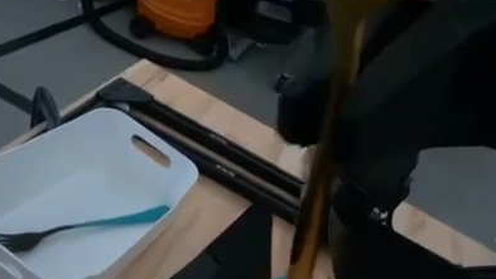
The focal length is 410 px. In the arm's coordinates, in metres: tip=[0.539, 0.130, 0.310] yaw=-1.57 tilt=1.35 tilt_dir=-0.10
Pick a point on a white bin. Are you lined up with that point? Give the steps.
White bin: pixel (64, 195)
Spot straight below the gripper: (306, 224)
Error right in the picture ≈ -0.132 m
Error up in the picture ≈ 0.261 m
Picture right, in the arm's axes = (cos(yaw), sin(yaw)) = (cos(-1.57), sin(-1.57)) = (0.001, -1.000)
Picture up, in the arm's axes = (-sin(yaw), cos(yaw)) = (1.000, 0.001)
Move = error right * picture right + error up * picture up = -0.132 * (0.001, -1.000) + 0.261 * (1.000, 0.001) = (0.261, 0.132) m
Goal = tip + move = (0.539, 0.130) + (0.261, 0.132) = (0.800, 0.262) m
Distance to move = sqrt(0.261^2 + 0.132^2) = 0.292 m
Lined up (within 0.02 m)? 0.292 >= 0.02, so no
